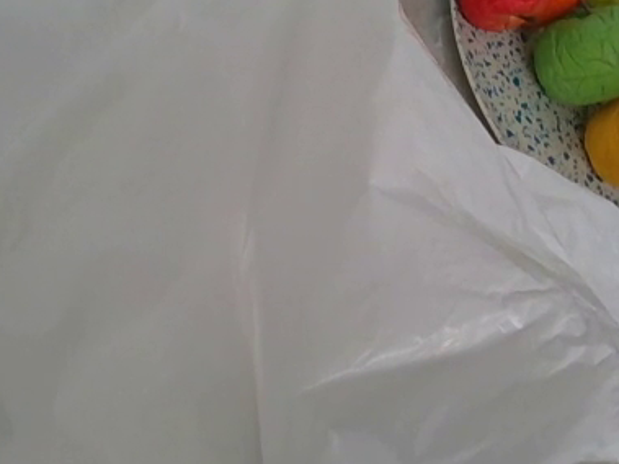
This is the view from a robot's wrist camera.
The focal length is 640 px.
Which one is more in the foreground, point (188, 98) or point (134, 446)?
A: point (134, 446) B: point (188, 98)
A: point (134, 446)

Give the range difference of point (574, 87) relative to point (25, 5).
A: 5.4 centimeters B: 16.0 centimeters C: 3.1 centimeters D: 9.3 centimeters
B: 16.0 centimeters

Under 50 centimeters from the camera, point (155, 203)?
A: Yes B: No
A: Yes

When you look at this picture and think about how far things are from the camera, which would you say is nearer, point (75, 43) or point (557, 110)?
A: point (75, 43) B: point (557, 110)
A: point (75, 43)

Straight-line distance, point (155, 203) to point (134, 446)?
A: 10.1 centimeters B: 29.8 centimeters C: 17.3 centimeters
A: 10.1 centimeters

